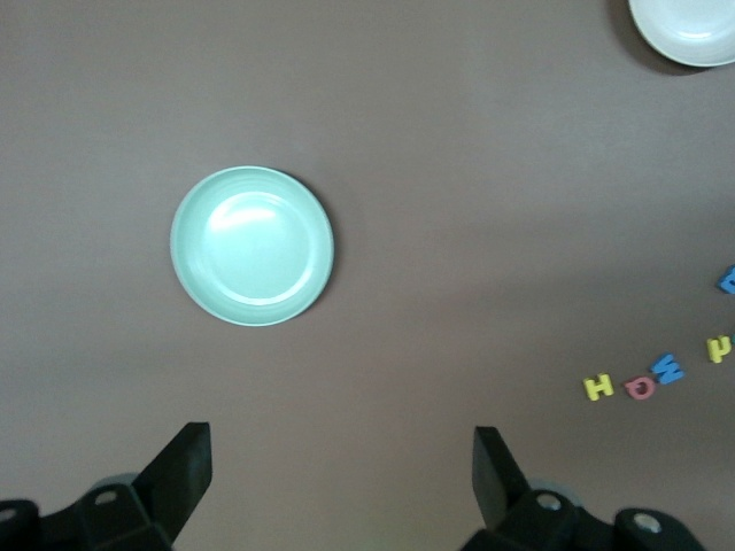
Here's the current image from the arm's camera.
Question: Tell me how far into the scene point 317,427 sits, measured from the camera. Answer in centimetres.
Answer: ~61.9 centimetres

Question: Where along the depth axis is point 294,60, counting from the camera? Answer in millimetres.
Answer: ~536 millimetres

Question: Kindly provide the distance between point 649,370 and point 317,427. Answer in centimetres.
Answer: ~46.2 centimetres

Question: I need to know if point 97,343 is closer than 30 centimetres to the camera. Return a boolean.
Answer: false

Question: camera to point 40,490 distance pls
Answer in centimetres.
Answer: ~63.9 centimetres

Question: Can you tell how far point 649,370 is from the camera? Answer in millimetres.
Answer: ~602 millimetres

